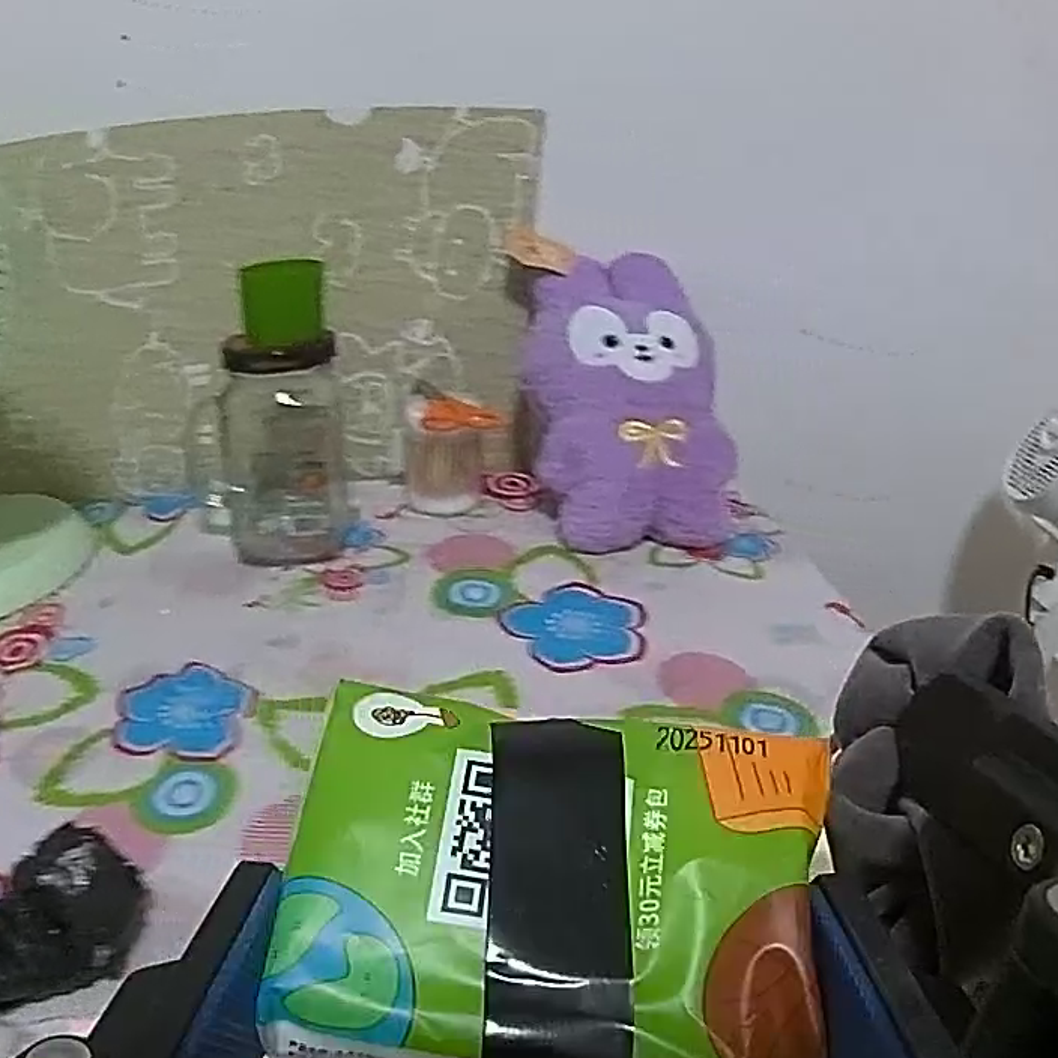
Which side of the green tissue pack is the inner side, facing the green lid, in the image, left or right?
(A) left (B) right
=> (A) left
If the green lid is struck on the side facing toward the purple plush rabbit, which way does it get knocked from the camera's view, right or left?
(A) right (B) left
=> (B) left
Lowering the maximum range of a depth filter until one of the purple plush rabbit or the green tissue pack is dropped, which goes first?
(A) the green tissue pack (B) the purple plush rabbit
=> (B) the purple plush rabbit
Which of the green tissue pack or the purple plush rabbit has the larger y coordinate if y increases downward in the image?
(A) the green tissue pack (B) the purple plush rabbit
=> (A) the green tissue pack
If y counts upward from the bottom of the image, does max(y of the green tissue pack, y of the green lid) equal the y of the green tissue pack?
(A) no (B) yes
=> (A) no
